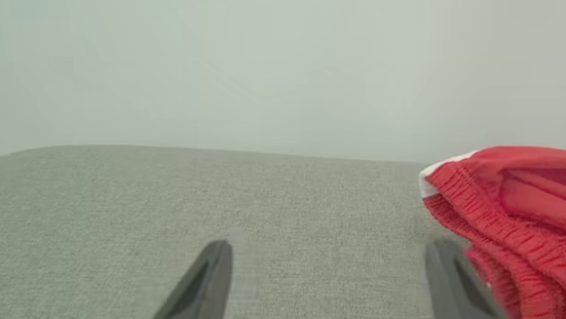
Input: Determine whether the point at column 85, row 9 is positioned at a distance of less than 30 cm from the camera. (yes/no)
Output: no
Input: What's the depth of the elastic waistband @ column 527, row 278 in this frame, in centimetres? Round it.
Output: 20
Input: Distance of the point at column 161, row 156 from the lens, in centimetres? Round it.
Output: 40
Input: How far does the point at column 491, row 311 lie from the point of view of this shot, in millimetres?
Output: 79
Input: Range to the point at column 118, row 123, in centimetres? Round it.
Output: 60
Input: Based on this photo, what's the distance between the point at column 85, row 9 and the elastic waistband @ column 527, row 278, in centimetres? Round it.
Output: 52
